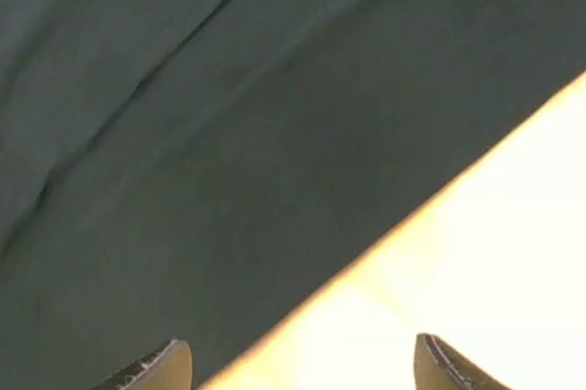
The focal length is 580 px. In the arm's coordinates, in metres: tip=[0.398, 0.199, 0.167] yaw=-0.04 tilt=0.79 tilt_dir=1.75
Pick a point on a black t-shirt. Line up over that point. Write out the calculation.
Black t-shirt: pixel (186, 153)
Going straight down, the gripper lands at: (373, 280)
Gap right in the image ≈ -0.095 m
Gap up in the image ≈ 0.066 m
Image right, in the arm's axes = (cos(yaw), sin(yaw)) = (cos(-0.04), sin(-0.04)) = (0.999, -0.040)
Image up, in the arm's axes = (-sin(yaw), cos(yaw)) = (0.040, 0.999)
Move = gap right * image right + gap up * image up = -0.095 * (0.999, -0.040) + 0.066 * (0.040, 0.999) = (-0.092, 0.070) m
New position = tip + move = (0.398, 0.199) + (-0.092, 0.070) = (0.306, 0.269) m
Distance to move = sqrt((-0.092)^2 + 0.070^2) = 0.116 m
Already lined up (within 0.02 m)? 0.116 >= 0.02, so no
